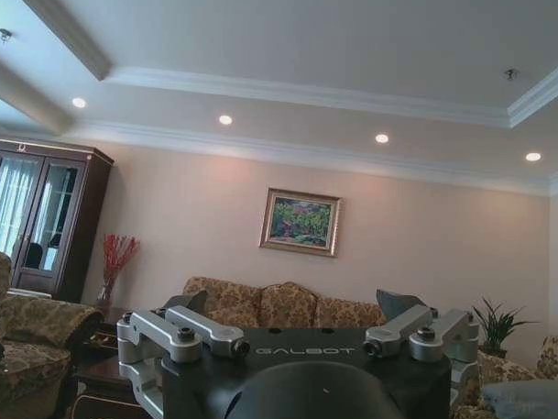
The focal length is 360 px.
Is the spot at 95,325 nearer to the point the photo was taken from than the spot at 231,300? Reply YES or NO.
YES
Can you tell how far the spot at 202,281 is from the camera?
About 3.44 metres.
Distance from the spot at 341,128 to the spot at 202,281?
Somewhere around 1.97 metres.
